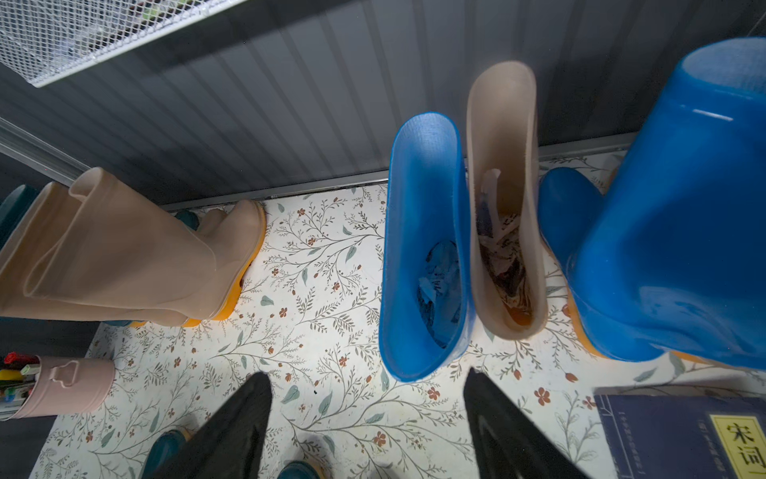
Input: Which half of the picture (left or right) would you mask so that the wall-side beige boot @ x=129, y=258 disappears?
Output: Left
Input: In a Cartesian frame with y pointing up over the image, would subtracting the y of the bright blue rain boot @ x=658, y=250 from the y of the dark blue book give a negative or positive number?
Output: Negative
Input: Suppose one were moved onto the camera's line of sight to the other, both keeping their distances. Which of the wall-side beige boot @ x=129, y=258 or the bright blue rain boot @ x=658, y=250 would be blocked?
Output: The wall-side beige boot
Input: Does moving the wall-side beige boot @ x=129, y=258 a short way to the right in the image take it farther from the dark blue book?
Output: No
Input: If y counts upward from the bottom of the image, does max(y of the dark blue book, y of the wall-side beige boot @ x=129, y=258) equal the y of the dark blue book?
Output: No
